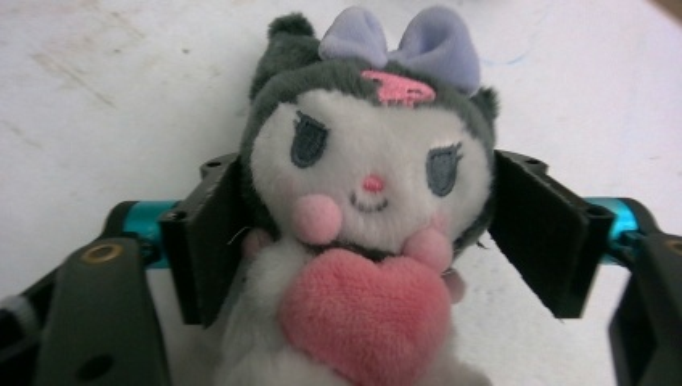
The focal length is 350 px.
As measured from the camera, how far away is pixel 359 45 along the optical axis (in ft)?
0.302

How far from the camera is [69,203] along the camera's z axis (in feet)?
0.315

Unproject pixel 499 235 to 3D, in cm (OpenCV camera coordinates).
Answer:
(4.6, 1.2, 10.0)

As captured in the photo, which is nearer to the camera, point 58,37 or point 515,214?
point 515,214

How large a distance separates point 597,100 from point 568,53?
0.113 ft

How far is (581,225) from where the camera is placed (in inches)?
2.78

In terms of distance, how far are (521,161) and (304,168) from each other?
0.059m

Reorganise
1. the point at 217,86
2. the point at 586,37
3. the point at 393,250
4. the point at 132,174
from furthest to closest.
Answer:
the point at 586,37 → the point at 217,86 → the point at 132,174 → the point at 393,250

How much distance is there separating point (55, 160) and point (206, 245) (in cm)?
6.3

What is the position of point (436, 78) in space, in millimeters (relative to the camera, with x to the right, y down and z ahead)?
(25, -30, 91)

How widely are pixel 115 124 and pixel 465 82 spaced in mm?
105

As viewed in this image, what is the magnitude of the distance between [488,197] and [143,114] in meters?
0.108

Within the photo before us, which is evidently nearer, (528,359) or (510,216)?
(510,216)

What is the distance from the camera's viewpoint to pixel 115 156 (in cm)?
10.5

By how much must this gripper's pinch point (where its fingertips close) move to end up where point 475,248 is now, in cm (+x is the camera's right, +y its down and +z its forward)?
(4.2, 1.5, 2.0)

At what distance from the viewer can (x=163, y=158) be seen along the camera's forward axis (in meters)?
0.109

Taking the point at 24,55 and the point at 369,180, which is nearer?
the point at 369,180

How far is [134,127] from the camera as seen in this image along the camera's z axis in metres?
0.110

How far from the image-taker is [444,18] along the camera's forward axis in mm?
96

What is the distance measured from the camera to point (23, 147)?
98 millimetres

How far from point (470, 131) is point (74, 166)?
0.360 ft

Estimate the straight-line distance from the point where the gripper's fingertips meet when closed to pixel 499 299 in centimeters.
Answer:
6.1

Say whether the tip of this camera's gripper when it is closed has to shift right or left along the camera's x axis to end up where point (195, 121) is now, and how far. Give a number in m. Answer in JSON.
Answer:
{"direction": "left", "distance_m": 0.058}

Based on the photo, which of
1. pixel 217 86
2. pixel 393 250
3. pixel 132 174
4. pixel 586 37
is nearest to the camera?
pixel 393 250

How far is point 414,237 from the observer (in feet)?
0.249

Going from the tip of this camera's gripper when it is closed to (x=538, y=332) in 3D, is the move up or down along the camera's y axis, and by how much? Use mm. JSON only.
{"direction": "down", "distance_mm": 44}

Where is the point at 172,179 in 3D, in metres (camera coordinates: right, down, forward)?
(-0.052, -0.004, 0.107)
